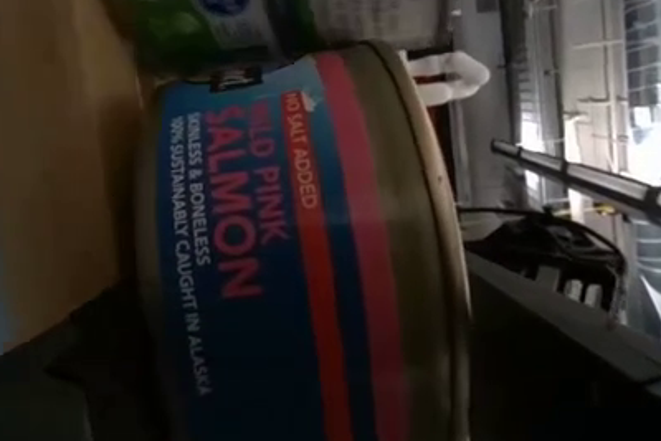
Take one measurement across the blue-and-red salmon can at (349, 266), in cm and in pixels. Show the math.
Actual size ≈ 4.7 cm
Edge pixels: (142, 301), (463, 247)
Size in the image = √((463 − 142)² + (301 − 247)²) = 326 px
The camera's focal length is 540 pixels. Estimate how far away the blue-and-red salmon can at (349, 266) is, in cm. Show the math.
Distance from the camera = focal length × actual size / size in the image = 540 × 4.7 / 326 = 7.8 cm
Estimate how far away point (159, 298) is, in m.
0.08
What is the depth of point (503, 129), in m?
4.13
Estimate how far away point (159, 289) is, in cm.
7.8
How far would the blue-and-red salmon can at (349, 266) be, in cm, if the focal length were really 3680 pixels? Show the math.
Distance from the camera = focal length × actual size / size in the image = 3680 × 4.7 / 326 = 53.1 cm
